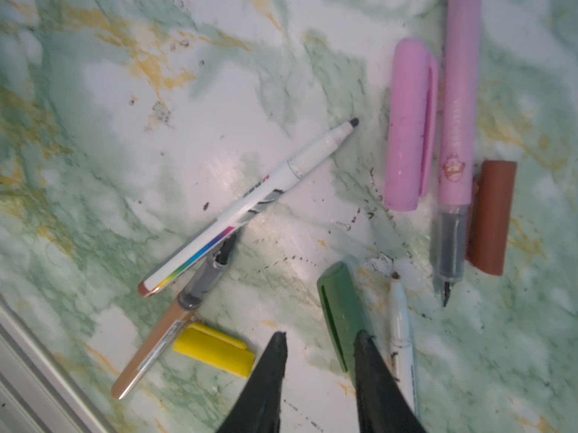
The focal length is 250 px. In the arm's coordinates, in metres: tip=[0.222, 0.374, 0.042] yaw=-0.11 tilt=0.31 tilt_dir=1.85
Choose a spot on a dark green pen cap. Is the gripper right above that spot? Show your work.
Dark green pen cap: pixel (341, 308)
Where the gripper would land: (321, 307)
Offset right in the image ≈ 0.010 m
Offset up in the image ≈ 0.002 m
Image right, in the arm's axes = (cos(yaw), sin(yaw)) = (cos(-0.11), sin(-0.11)) = (0.994, -0.110)
Image up, in the arm's axes = (-sin(yaw), cos(yaw)) = (0.110, 0.994)
Move = offset right × image right + offset up × image up = 0.010 × (0.994, -0.110) + 0.002 × (0.110, 0.994) = (0.010, 0.001) m
Goal = tip + move = (0.222, 0.374) + (0.010, 0.001) = (0.232, 0.375) m
Length of the move = √(0.010² + 0.001²) = 0.010 m
Lined up (within 0.02 m)? 0.010 < 0.02, so yes
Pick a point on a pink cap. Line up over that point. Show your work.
Pink cap: pixel (414, 80)
Where the gripper would land: (321, 307)
Offset right in the image ≈ 0.034 m
Offset up in the image ≈ 0.089 m
Image right, in the arm's axes = (cos(yaw), sin(yaw)) = (cos(-0.11), sin(-0.11)) = (0.994, -0.110)
Image up, in the arm's axes = (-sin(yaw), cos(yaw)) = (0.110, 0.994)
Move = offset right × image right + offset up × image up = 0.034 × (0.994, -0.110) + 0.089 × (0.110, 0.994) = (0.044, 0.085) m
Goal = tip + move = (0.222, 0.374) + (0.044, 0.085) = (0.266, 0.459) m
Length of the move = √(0.044² + 0.085²) = 0.096 m
Already lined up (within 0.02 m)? 0.096 ≥ 0.02, so no
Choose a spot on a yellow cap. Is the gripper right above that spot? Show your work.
Yellow cap: pixel (201, 343)
Where the gripper would land: (321, 307)
Offset right in the image ≈ -0.062 m
Offset up in the image ≈ -0.024 m
Image right, in the arm's axes = (cos(yaw), sin(yaw)) = (cos(-0.11), sin(-0.11)) = (0.994, -0.110)
Image up, in the arm's axes = (-sin(yaw), cos(yaw)) = (0.110, 0.994)
Move = offset right × image right + offset up × image up = -0.062 × (0.994, -0.110) + (-0.024) × (0.110, 0.994) = (-0.064, -0.017) m
Goal = tip + move = (0.222, 0.374) + (-0.064, -0.017) = (0.158, 0.357) m
Length of the move = √((-0.064)² + (-0.017)²) = 0.066 m
Lined up (within 0.02 m)? 0.066 ≥ 0.02, so no
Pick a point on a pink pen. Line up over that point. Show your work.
Pink pen: pixel (467, 71)
Where the gripper would land: (321, 307)
Offset right in the image ≈ 0.052 m
Offset up in the image ≈ 0.092 m
Image right, in the arm's axes = (cos(yaw), sin(yaw)) = (cos(-0.11), sin(-0.11)) = (0.994, -0.110)
Image up, in the arm's axes = (-sin(yaw), cos(yaw)) = (0.110, 0.994)
Move = offset right × image right + offset up × image up = 0.052 × (0.994, -0.110) + 0.092 × (0.110, 0.994) = (0.062, 0.086) m
Goal = tip + move = (0.222, 0.374) + (0.062, 0.086) = (0.284, 0.460) m
Length of the move = √(0.062² + 0.086²) = 0.106 m
Already lined up (within 0.02 m)? 0.106 ≥ 0.02, so no
